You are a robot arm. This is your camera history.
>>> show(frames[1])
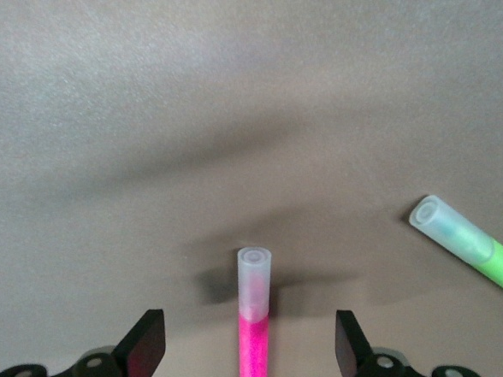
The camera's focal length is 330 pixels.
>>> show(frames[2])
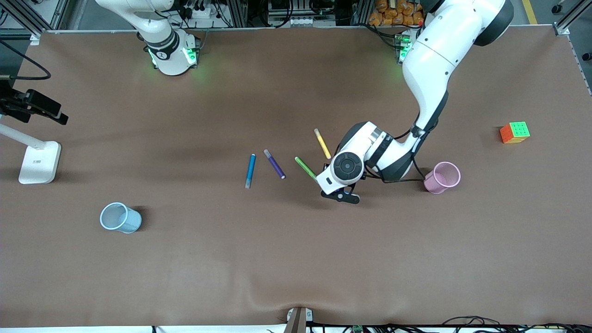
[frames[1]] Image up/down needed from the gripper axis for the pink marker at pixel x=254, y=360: Down.
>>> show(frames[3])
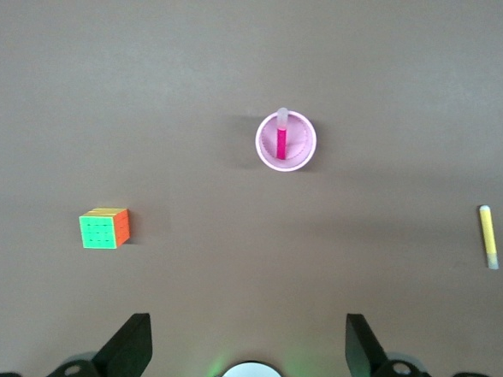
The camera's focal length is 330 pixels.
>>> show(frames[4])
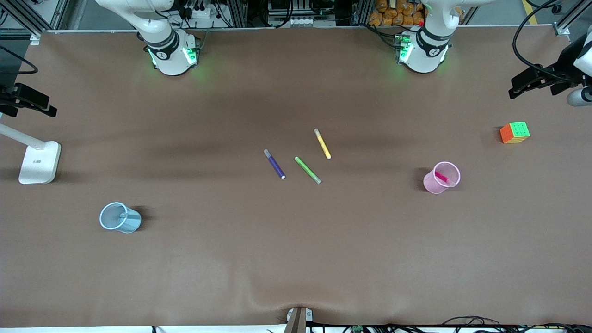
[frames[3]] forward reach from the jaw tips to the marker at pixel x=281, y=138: 0.38 m.
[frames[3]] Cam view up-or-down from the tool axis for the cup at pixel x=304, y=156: Up.
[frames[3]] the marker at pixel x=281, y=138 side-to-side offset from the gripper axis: Right 0.03 m.
